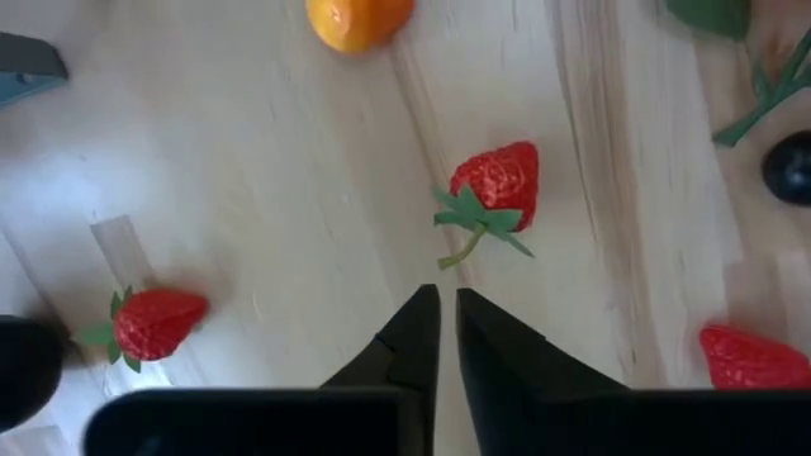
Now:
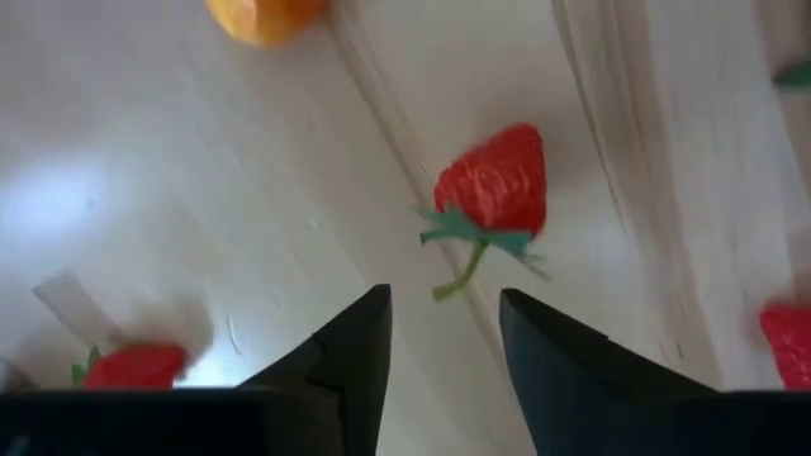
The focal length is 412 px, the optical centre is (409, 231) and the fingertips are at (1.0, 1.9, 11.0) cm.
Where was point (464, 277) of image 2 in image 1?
[463, 254]
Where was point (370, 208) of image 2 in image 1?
[394, 190]
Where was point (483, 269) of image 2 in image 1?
[478, 250]
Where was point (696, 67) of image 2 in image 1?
[657, 119]
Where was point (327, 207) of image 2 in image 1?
[359, 186]
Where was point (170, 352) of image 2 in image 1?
[195, 300]
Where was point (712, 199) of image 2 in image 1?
[666, 226]
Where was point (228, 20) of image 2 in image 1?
[322, 30]
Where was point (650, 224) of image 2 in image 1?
[616, 239]
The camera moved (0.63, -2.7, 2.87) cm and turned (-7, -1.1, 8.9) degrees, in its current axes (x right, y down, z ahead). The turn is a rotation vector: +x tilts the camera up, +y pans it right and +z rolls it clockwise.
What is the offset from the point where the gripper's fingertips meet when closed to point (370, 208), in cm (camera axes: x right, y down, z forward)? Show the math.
In image 1: (394, 190)
Lens distortion: small
With the camera's turn undone = (394, 190) rotated by (7, 1.1, -8.9) degrees = (391, 141)
Shift in y = 141 - 208 = -67 px
Pixels from centre = 141 - 231 = -90 px
Depth = (focal length · move down - pixels from centre · move ahead) / shift = (412 · (-2.7) - (-90) · 2.87) / (-67) = (-1112.4 - (-258.3)) / (-67) = -854.1 / (-67) = 12.7 cm
Right of the camera = (x - centre x) · depth / focal length = (370 - 409) · 12.7 / 412 = -1.2 cm
Down from the camera = (y - centre y) · depth / focal length = (208 - 231) · 12.7 / 412 = -0.7 cm
Offset = (right, down, depth) - fingertips = (-1.2, -0.7, 12.7) - (1.0, 1.9, 11.0) = (-2.2, -2.6, 1.7) cm
Is that point where the fingertips would close? no
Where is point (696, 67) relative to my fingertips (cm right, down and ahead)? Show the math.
In image 1: (657, 119)
Lens distortion: small
With the camera's turn undone = (657, 119) rotated by (7, 1.1, -8.9) degrees = (655, 21)
Shift in y = 21 - 67 = -46 px
Pixels from centre = 21 - 231 = -210 px
Depth = (focal length · move down - pixels from centre · move ahead) / shift = (412 · (-2.7) - (-210) · 2.87) / (-46) = (-1112.4 - (-602.7)) / (-46) = -509.7 / (-46) = 11.1 cm
Right of the camera = (x - centre x) · depth / focal length = (696 - 409) · 11.1 / 412 = 7.7 cm
Down from the camera = (y - centre y) · depth / focal length = (67 - 231) · 11.1 / 412 = -4.4 cm
Offset = (right, down, depth) - fingertips = (7.7, -4.4, 11.1) - (1.0, 1.9, 11.0) = (6.7, -6.3, 0.1) cm
Is that point where the fingertips would close? no
